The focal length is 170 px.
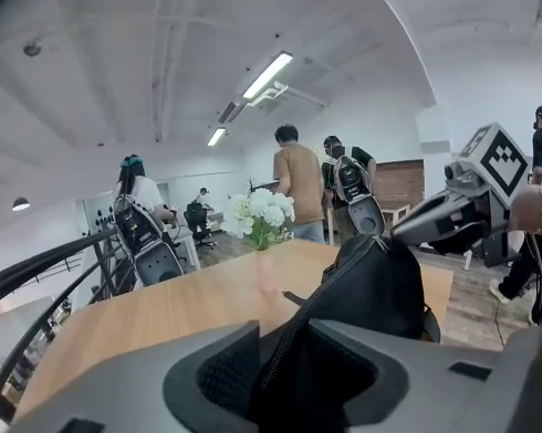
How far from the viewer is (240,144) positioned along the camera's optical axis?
18.979 feet

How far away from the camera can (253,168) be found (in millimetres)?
5390

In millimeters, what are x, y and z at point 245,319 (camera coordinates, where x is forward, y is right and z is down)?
(350, -66, 244)

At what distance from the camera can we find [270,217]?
13.65 inches

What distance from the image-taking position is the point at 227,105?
12.592 feet

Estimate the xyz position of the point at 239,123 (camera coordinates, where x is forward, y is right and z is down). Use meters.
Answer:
(4.329, -0.866, -2.547)

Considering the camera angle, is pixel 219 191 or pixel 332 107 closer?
pixel 332 107

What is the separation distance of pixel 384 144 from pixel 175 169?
580.2cm

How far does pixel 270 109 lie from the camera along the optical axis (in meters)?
3.283

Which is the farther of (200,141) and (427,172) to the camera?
(200,141)

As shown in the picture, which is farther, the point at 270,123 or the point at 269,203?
the point at 270,123

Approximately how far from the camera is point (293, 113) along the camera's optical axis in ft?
12.273

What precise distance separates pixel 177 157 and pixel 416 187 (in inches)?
250.64

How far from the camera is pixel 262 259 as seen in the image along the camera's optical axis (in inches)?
17.63

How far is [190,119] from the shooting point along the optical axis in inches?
165.88

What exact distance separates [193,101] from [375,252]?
4682mm

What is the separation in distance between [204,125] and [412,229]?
569.6 centimetres

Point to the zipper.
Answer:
(294, 330)
